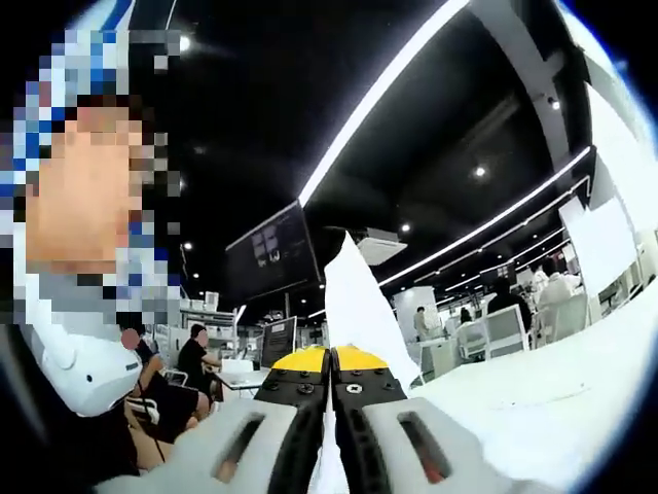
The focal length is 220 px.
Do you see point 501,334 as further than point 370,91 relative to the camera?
Yes

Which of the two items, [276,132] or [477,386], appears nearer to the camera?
[477,386]

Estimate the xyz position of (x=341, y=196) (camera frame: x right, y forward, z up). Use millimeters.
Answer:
(173, 2964, 756)

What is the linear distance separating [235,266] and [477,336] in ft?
10.813

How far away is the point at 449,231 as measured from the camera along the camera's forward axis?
386.3cm

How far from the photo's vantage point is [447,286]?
571.8 cm

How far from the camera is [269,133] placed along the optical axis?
6.798ft

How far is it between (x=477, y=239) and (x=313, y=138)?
4.492m

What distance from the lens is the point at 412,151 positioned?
7.560ft

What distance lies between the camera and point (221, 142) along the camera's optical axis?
2.050 metres

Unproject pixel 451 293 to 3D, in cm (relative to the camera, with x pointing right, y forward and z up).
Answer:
(363.1, 561.8, -129.5)

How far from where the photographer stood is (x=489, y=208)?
3250mm

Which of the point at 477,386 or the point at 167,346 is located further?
the point at 167,346

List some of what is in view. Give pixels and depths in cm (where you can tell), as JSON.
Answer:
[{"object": "ceiling", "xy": [339, 82], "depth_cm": 164.2}, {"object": "dark screen", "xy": [272, 247], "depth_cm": 95.9}, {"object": "white desk", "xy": [555, 386]}]

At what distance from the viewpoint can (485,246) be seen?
453.3cm

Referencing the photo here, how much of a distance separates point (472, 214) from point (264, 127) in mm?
3734

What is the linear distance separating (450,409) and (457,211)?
12.042 ft

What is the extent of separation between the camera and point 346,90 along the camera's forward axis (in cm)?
171.4
